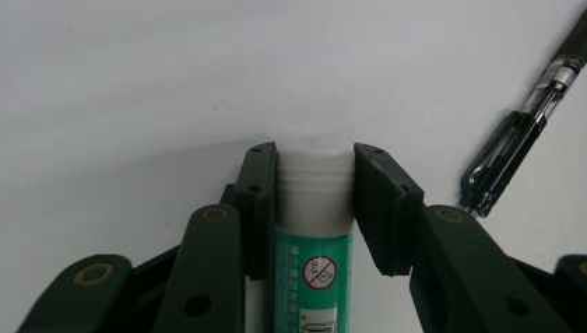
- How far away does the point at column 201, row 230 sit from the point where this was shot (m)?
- Somewhere near 0.062 meters.
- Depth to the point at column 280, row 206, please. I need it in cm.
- I'd estimate 8.5 centimeters.
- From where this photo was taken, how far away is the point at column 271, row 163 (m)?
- Looks like 0.085 meters.
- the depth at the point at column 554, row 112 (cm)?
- 14.9 centimeters.
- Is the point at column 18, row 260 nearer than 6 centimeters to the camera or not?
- No.
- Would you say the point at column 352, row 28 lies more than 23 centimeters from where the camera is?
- No.
